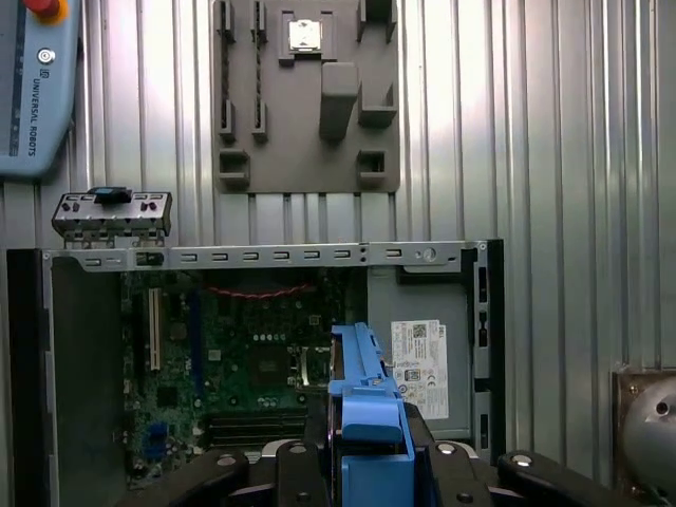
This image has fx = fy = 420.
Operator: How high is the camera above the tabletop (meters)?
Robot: 0.474 metres
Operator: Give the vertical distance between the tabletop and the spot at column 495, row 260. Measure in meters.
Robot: 0.168 metres
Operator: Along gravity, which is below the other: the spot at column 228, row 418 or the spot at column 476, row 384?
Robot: the spot at column 228, row 418
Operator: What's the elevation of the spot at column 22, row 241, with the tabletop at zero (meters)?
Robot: 0.000 metres
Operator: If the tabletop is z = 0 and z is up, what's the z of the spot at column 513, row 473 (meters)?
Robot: 0.375 metres
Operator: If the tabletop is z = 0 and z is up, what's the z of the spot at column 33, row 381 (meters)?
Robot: 0.169 metres
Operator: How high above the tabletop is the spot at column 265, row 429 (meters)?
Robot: 0.016 metres
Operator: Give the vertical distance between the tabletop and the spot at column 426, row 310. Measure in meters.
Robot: 0.156 metres
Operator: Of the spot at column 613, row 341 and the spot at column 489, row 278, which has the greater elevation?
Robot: the spot at column 489, row 278
